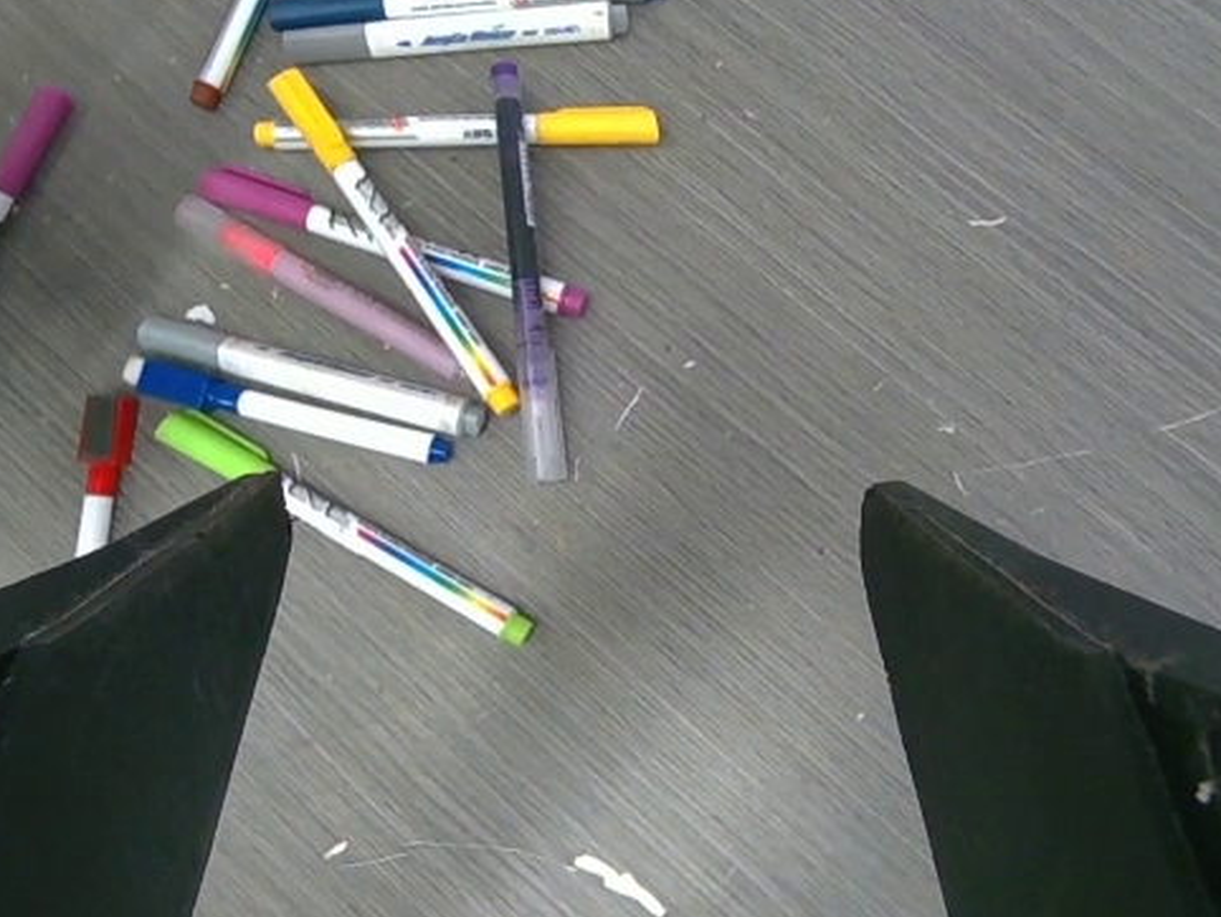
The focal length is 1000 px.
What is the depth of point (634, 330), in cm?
33.7
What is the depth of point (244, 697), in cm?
13.3
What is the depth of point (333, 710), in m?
0.324
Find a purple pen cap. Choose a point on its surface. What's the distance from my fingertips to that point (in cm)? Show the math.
Where the fingertips would meet: pixel (569, 500), depth ≈ 14.9 cm
Purple pen cap: pixel (229, 186), depth ≈ 34.4 cm
Forward = object depth − fingertip depth = 34.4 − 14.9 = 19.5 cm
Right of the fingertips ≈ -12.1 cm
Down from the fingertips ≈ -8.6 cm
Straight-line distance = √(forward² + right² + down²) = √(19.5² + (-12.1)² + (-8.6)²) = 24.5 cm
